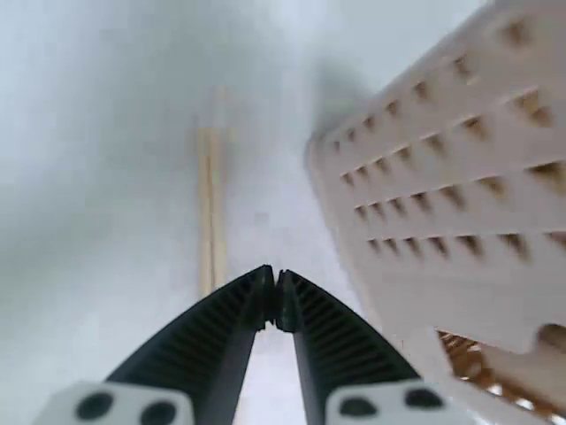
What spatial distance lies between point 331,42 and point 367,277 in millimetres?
128

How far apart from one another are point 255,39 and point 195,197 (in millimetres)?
87

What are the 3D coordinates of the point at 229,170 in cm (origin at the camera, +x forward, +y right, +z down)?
(20.1, -3.2, -2.1)

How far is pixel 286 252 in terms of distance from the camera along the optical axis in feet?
0.68

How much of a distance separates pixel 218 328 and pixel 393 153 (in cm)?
8.6

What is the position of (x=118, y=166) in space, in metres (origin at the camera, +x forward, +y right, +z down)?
(0.187, -0.081, -0.022)

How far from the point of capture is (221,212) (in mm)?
200

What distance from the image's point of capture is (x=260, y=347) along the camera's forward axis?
20.1 cm

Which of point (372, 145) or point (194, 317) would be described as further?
point (372, 145)

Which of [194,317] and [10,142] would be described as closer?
[194,317]

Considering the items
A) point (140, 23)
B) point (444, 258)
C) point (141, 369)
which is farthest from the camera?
point (140, 23)

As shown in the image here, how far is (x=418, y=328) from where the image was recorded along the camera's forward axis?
6.80 inches

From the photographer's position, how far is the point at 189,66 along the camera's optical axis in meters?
0.20

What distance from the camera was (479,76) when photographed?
0.10 m

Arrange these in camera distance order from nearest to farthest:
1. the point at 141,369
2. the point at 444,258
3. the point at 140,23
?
the point at 141,369, the point at 444,258, the point at 140,23

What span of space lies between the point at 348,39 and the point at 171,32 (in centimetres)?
9.4

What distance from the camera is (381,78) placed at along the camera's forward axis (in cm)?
22.6

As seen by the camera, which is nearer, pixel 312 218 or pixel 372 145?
pixel 372 145

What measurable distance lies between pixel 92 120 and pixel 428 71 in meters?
0.15

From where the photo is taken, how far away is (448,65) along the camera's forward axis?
107mm

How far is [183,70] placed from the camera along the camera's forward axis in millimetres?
196

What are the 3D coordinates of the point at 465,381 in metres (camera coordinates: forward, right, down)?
(0.157, 0.068, 0.066)

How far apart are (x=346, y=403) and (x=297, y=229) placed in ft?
0.45
